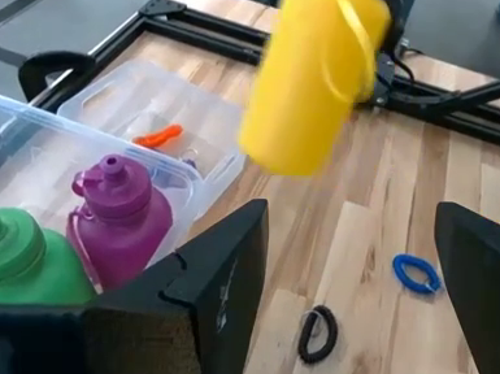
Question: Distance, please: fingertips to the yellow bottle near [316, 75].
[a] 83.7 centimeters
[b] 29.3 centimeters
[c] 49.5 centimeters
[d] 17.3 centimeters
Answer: d

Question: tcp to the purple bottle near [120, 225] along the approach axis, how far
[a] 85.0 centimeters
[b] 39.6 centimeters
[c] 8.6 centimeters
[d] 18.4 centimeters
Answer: d

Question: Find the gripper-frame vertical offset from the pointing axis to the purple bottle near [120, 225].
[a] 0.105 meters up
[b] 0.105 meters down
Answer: b

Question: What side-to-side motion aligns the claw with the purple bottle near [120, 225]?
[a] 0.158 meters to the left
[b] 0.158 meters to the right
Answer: a

